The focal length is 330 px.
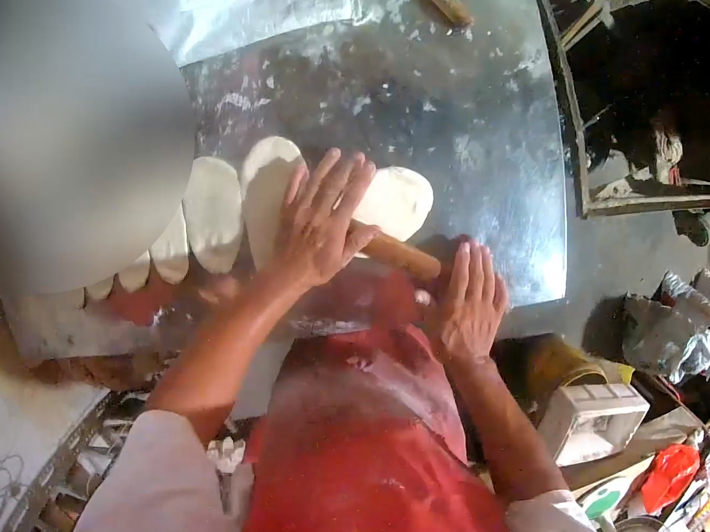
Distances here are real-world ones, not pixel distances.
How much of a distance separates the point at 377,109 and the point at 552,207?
281 millimetres

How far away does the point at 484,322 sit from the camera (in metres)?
0.408

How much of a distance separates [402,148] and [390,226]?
0.341 ft

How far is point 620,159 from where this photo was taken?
94.2cm

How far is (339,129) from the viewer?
1.337 ft

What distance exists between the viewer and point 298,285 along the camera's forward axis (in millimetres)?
392

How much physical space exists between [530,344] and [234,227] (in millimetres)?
1270

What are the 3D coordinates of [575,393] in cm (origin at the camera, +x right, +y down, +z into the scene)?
(72.8, 42.4, 87.2)

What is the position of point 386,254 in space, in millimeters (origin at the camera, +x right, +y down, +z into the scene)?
(39, -15, 415)

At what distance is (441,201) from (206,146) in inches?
13.36

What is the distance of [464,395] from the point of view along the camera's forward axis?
422 millimetres

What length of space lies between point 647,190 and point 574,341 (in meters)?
0.909

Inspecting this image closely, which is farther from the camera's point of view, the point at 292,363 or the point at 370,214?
the point at 292,363

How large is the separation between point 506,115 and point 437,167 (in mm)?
126

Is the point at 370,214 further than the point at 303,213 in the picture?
Yes

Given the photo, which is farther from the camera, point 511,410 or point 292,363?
point 292,363

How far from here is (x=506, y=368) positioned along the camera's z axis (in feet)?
4.233

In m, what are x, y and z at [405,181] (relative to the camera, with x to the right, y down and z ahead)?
(0.061, -0.106, 0.407)

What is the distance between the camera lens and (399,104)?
39.5 cm

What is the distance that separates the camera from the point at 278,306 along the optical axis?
37.2 cm

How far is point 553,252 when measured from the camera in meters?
0.429
